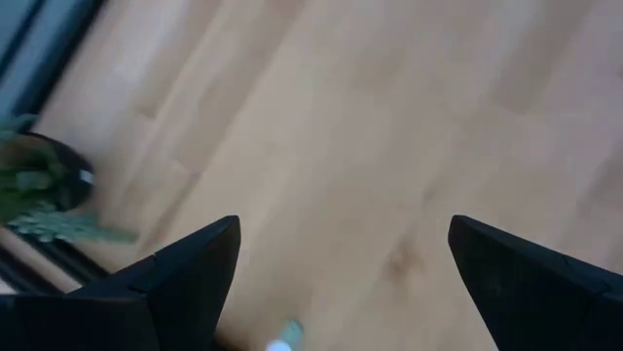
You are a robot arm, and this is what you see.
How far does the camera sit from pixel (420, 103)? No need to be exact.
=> 36 centimetres
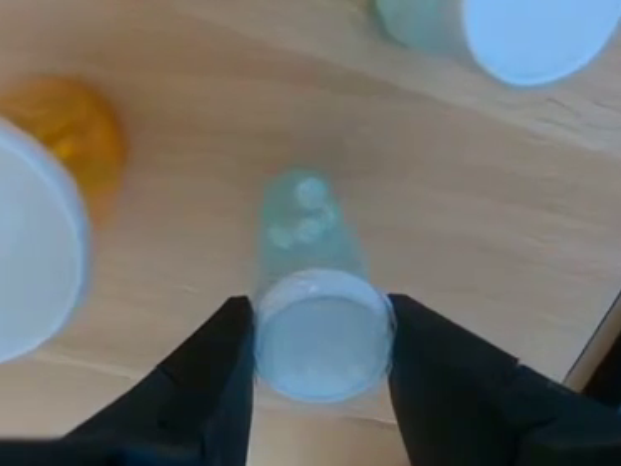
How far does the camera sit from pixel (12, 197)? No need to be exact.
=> 8 centimetres
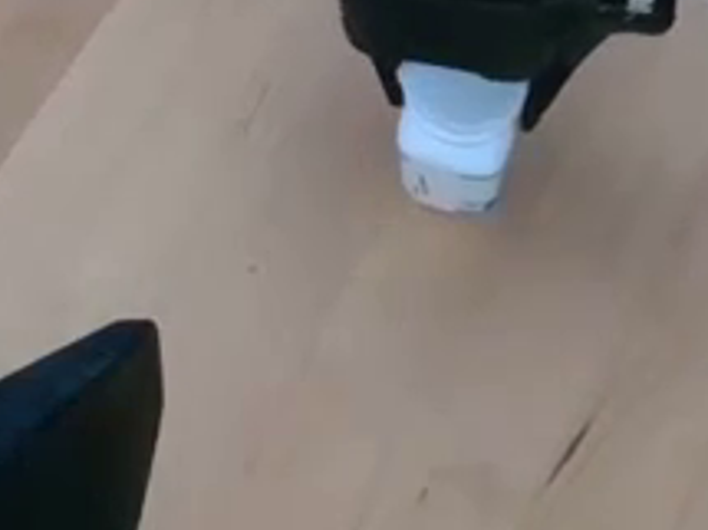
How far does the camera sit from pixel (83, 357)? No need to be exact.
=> 10 centimetres
